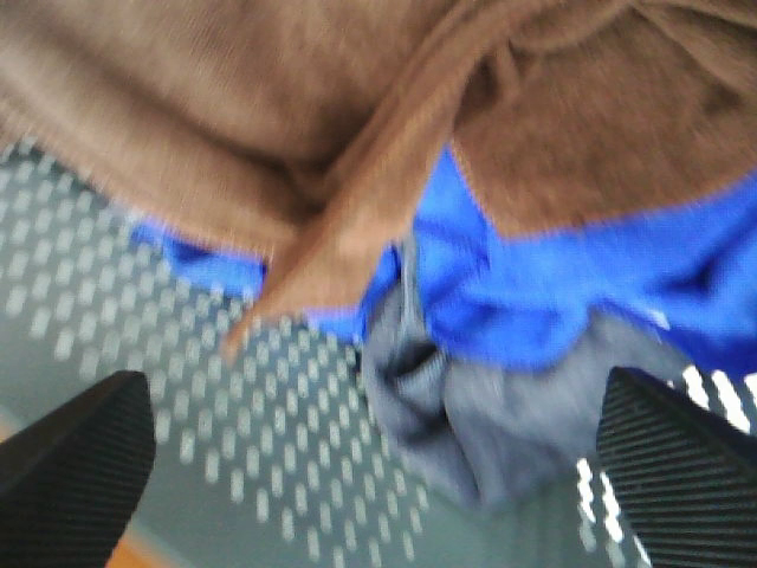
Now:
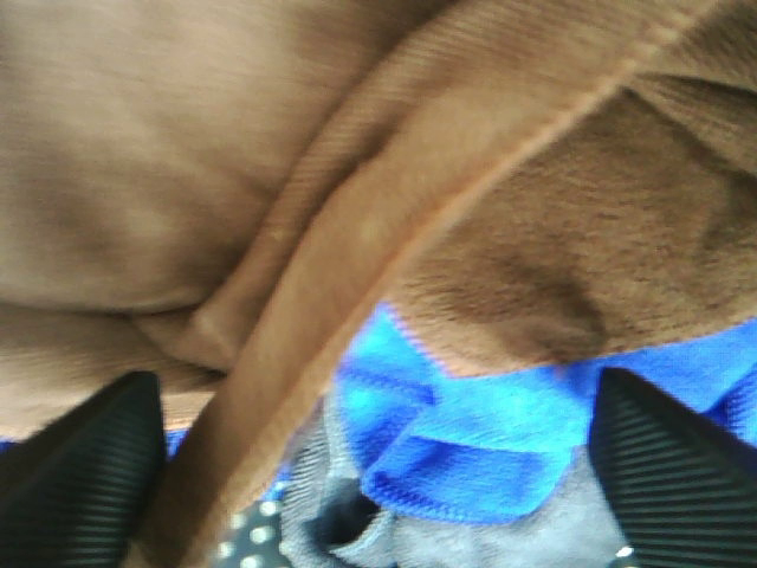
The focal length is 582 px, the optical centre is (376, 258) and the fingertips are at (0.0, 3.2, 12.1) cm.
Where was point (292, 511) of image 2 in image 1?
[370, 350]
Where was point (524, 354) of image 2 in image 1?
[555, 213]
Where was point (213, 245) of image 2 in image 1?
[353, 108]
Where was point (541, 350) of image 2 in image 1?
[568, 212]
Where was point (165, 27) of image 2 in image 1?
out of view
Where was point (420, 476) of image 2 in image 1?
[469, 326]
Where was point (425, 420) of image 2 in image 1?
[477, 276]
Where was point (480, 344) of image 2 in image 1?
[524, 204]
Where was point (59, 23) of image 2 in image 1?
out of view
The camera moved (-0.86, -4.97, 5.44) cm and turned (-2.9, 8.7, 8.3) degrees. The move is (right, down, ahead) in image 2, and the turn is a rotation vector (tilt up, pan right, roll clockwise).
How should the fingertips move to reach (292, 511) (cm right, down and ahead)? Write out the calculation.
Same point in image 1: (370, 350)
Lens distortion: small
With the camera's turn undone = (370, 350) rotated by (2.9, -8.7, -8.3) degrees = (293, 327)
Disparity in y = 327 − 511 = -184 px
Pixels from centre = 327 − 258 = 69 px
Depth = (focal length × move down − pixels from centre × move ahead) / disparity = (582 × (-4.97) − 69 × 5.44) / (-184) = (-2892.54 − 375.36) / (-184) = -3267.9 / (-184) = 17.8 cm
Right of the camera = (x − centre x) × depth / focal length = (292 − 376) × 17.8 / 582 = -2.6 cm
Down from the camera = (y − centre y) × depth / focal length = (511 − 258) × 17.8 / 582 = 7.7 cm
Offset = (right, down, depth) − fingertips = (-2.6, 7.7, 17.8) − (0.0, 3.2, 12.1) = (-2.6, 4.5, 5.7) cm
Between the fingers? no
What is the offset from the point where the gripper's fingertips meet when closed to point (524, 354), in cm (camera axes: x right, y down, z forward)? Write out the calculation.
Same point in image 1: (555, 213)
Lens distortion: small
With the camera's turn undone = (555, 213) rotated by (2.9, -8.7, -8.3) degrees = (453, 167)
Disparity in y = 167 − 354 = -187 px
Pixels from centre = 167 − 258 = -91 px
Depth = (focal length × move down − pixels from centre × move ahead) / disparity = (582 × (-4.97) − (-91) × 5.44) / (-187) = (-2892.54 − (-495.04)) / (-187) = -2397.5 / (-187) = 12.8 cm
Right of the camera = (x − centre x) × depth / focal length = (524 − 376) × 12.8 / 582 = 3.3 cm
Down from the camera = (y − centre y) × depth / focal length = (354 − 258) × 12.8 / 582 = 2.1 cm
Offset = (right, down, depth) − fingertips = (3.3, 2.1, 12.8) − (0.0, 3.2, 12.1) = (3.3, -1.1, 0.7) cm
Between the fingers? maybe
